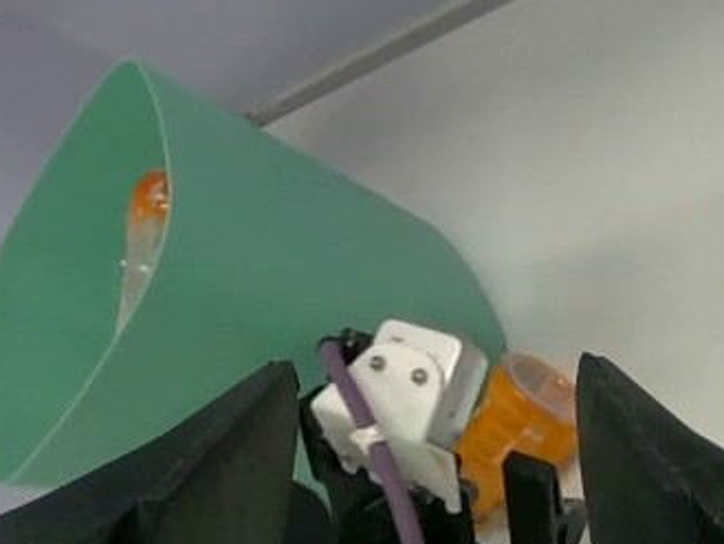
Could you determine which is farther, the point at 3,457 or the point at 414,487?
the point at 3,457

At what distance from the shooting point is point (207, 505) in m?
0.10

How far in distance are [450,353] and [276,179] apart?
0.18 metres

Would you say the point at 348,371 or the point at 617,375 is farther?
the point at 348,371

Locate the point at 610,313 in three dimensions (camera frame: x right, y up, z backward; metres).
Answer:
(0.150, -0.025, -0.513)

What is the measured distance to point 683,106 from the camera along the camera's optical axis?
0.52m

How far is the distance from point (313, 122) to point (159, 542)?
0.80m

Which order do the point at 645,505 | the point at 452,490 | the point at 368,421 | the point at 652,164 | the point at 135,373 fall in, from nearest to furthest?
the point at 645,505 → the point at 368,421 → the point at 452,490 → the point at 135,373 → the point at 652,164

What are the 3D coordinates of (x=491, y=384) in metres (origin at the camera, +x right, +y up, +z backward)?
(0.074, -0.064, -0.490)

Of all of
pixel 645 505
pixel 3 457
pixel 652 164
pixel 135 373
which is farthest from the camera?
pixel 652 164

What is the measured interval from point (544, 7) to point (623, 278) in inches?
9.70

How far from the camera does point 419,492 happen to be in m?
0.34

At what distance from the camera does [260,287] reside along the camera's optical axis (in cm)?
43.4

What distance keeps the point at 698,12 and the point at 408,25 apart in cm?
32.5

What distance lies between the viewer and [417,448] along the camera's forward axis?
31.4cm

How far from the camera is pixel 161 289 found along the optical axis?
0.40 metres

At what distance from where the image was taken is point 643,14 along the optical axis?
0.57 meters

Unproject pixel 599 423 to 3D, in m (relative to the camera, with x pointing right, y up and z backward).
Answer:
(0.033, -0.021, -0.118)

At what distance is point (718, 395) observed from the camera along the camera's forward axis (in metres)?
0.44

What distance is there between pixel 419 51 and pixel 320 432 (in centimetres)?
50.7

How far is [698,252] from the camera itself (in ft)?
1.57

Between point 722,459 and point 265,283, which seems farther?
point 265,283

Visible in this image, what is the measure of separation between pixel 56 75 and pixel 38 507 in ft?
2.88
